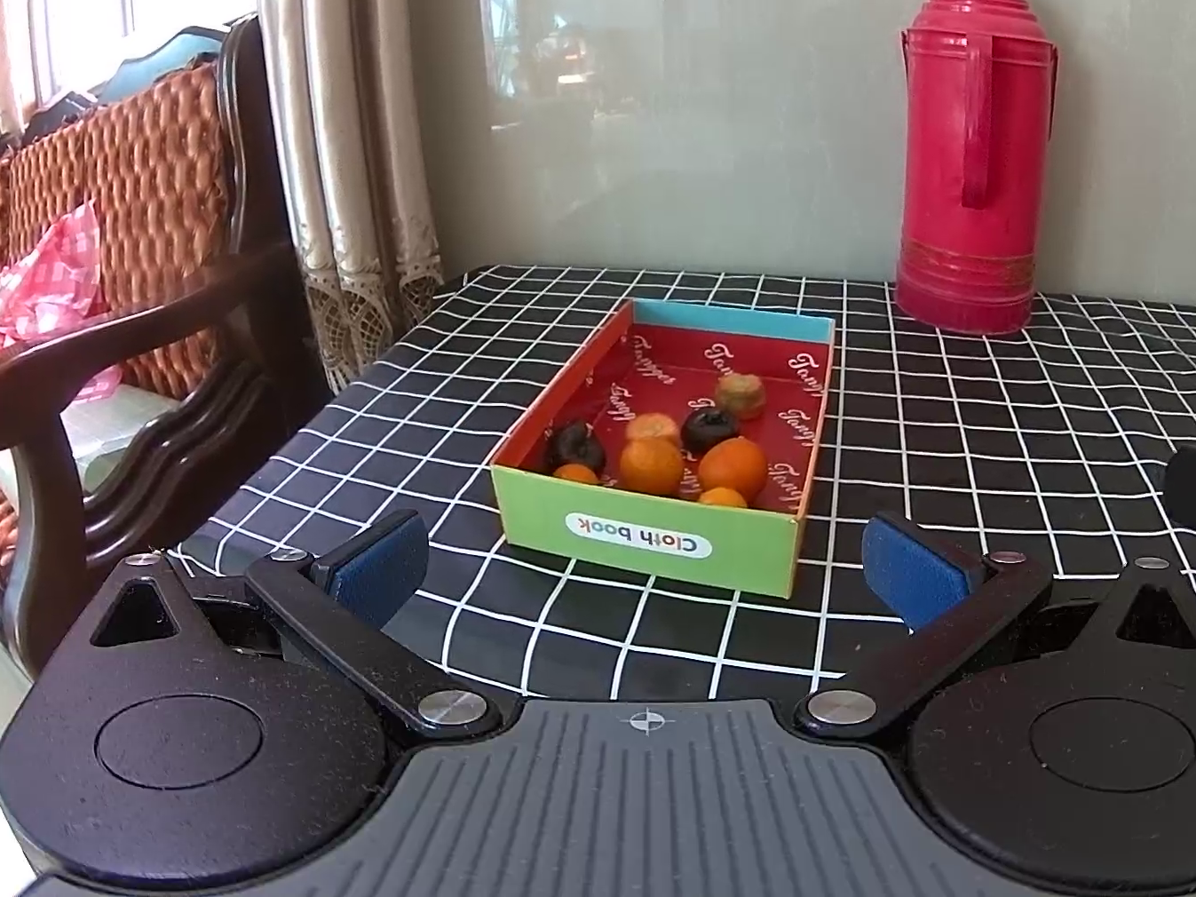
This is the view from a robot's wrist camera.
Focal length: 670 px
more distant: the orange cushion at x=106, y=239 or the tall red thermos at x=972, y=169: the orange cushion
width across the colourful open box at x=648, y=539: 18.8 centimetres
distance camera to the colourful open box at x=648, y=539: 32.7 centimetres
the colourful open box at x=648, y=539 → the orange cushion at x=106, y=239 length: 105.8 centimetres
